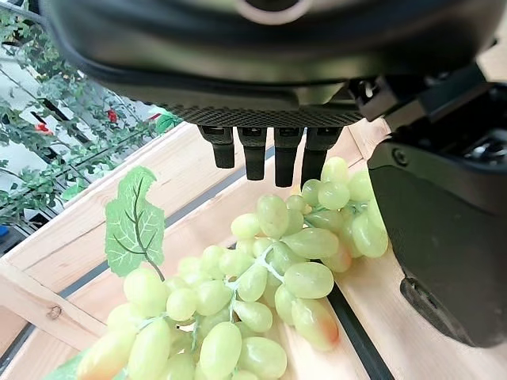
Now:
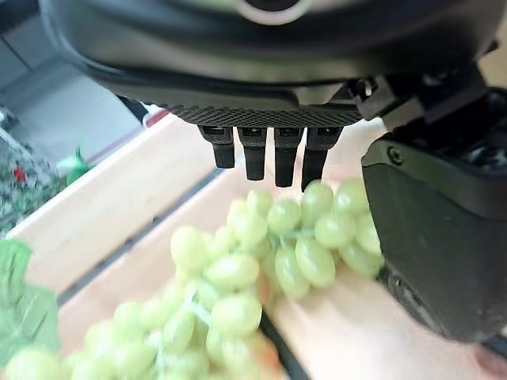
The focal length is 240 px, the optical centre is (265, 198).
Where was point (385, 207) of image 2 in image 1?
on the gripper
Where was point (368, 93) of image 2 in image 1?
on the gripper
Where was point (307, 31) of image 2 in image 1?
on the gripper
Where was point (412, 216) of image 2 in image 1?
on the gripper
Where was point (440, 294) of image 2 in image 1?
on the gripper
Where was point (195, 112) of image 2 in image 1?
on the gripper
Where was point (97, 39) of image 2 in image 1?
on the gripper
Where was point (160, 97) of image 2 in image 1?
on the gripper
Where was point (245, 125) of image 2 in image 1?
on the gripper
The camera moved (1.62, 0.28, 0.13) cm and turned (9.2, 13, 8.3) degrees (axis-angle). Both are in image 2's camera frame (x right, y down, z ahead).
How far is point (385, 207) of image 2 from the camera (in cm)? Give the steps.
Match in image 1: it moves with the camera, so can't triangulate
Estimated depth ≈ 7.4 cm
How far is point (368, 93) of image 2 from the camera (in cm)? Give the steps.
Match in image 1: it moves with the camera, so can't triangulate
Estimated depth ≈ 5.9 cm
